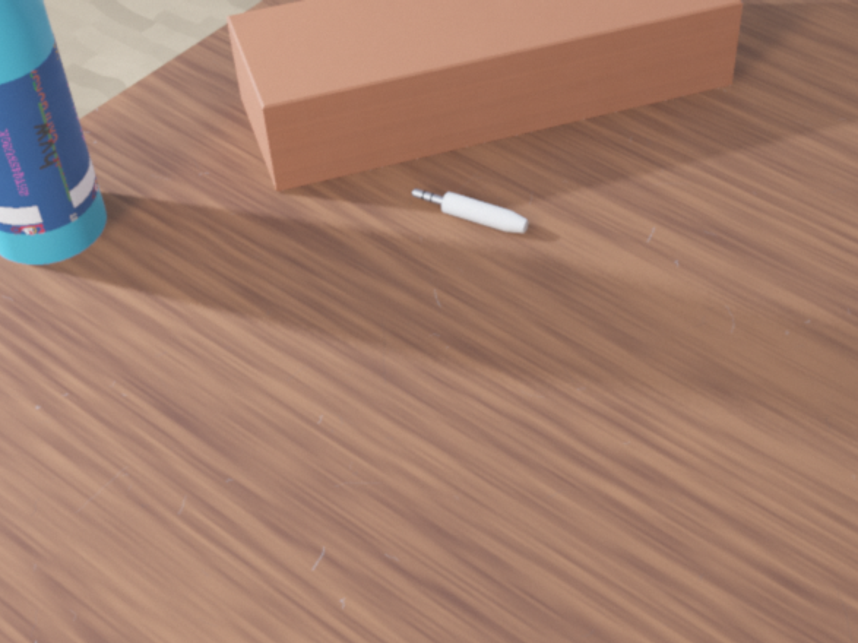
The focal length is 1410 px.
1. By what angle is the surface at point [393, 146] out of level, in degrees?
90 degrees.
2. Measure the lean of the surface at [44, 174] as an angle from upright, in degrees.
0 degrees.
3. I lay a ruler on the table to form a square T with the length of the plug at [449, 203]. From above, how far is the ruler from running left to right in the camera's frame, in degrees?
60 degrees.
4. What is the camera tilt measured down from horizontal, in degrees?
47 degrees.
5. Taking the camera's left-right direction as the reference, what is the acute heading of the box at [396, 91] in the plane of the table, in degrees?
18 degrees.
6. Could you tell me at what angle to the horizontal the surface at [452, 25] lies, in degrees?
0 degrees.
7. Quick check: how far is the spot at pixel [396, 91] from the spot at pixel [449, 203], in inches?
1.8 inches.
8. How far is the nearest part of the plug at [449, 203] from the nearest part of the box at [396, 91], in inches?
0.8 inches.
